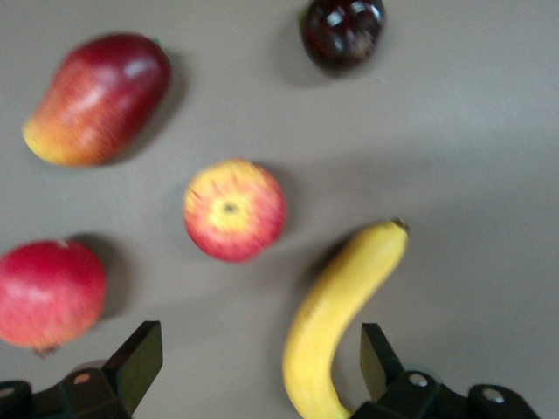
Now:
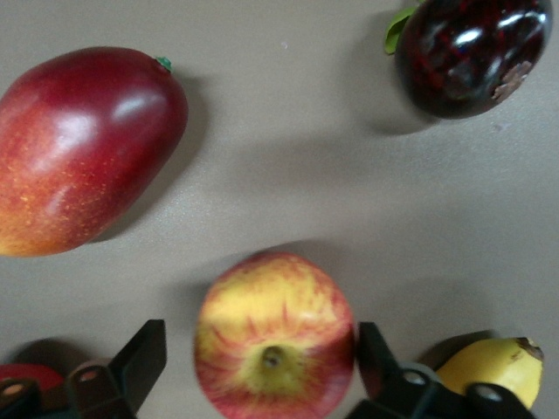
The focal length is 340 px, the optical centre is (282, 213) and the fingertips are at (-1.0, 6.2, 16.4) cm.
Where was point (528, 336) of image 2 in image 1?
[400, 217]
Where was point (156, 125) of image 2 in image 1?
[153, 78]
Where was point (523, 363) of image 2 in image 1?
[393, 231]
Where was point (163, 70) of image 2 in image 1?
[156, 45]
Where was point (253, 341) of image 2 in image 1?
[215, 196]
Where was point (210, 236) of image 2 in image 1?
[190, 158]
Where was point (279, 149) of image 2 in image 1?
[234, 99]
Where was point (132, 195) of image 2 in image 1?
[139, 126]
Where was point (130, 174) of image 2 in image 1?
[139, 109]
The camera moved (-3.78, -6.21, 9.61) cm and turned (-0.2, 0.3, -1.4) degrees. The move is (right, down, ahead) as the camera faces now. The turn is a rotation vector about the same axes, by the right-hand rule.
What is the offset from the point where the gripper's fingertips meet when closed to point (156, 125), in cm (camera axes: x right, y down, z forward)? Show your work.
Same point in image 1: (153, 78)
Lens distortion: small
Without the rotation = (153, 78) rotated by (0.2, -0.3, 1.4) degrees = (154, 73)
Disparity in y = 73 - 125 = -52 px
Pixels from centre = 73 - 213 = -140 px
Depth = (focal length * move down - pixels from centre * move ahead) / disparity = (340 * (-6.21) - (-140) * 9.61) / (-52) = (-2111.4 - (-1345.4)) / (-52) = -766 / (-52) = 14.7 cm
Right of the camera = (x - centre x) * depth / focal length = (156 - 282) * 14.7 / 340 = -5.4 cm
Down from the camera = (y - centre y) * depth / focal length = (125 - 213) * 14.7 / 340 = -3.8 cm
From the fingertips = (right, down, depth) - fingertips = (-5.4, -3.8, 14.7) - (-1.0, 6.2, 16.4) = (-4.4, -10.0, -1.7) cm
Would the fingertips close on that exact spot? no
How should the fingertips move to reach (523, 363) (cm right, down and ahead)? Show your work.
Same point in image 1: (393, 231)
Lens distortion: small
Without the rotation = (393, 231) rotated by (0.2, -0.3, 1.4) degrees = (391, 232)
Disparity in x = 391 - 523 = -132 px
Pixels from centre = 391 - 282 = 109 px
Depth = (focal length * move right - pixels from centre * move ahead) / disparity = (340 * (-3.78) - 109 * 9.61) / (-132) = (-1285.2 - 1047.49) / (-132) = -2332.69 / (-132) = 17.7 cm
Right of the camera ≈ 12.7 cm
Down from the camera ≈ 7.9 cm
From the fingertips = (right, down, depth) - fingertips = (12.7, 7.9, 17.7) - (-1.0, 6.2, 16.4) = (13.7, 1.7, 1.3) cm
Would the fingertips close on that exact spot? no
